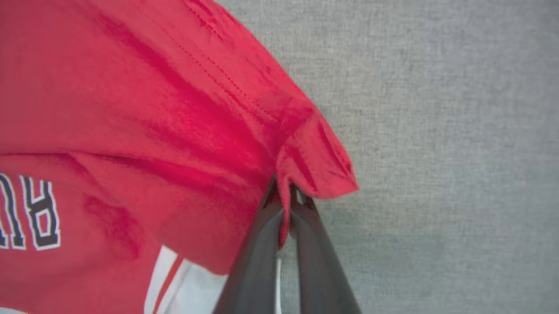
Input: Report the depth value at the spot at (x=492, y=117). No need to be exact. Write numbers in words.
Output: One hundred six millimetres
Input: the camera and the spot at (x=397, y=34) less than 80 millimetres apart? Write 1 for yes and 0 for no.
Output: 0
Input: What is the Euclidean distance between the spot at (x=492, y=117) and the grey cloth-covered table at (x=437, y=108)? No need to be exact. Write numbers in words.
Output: Thirty-one millimetres
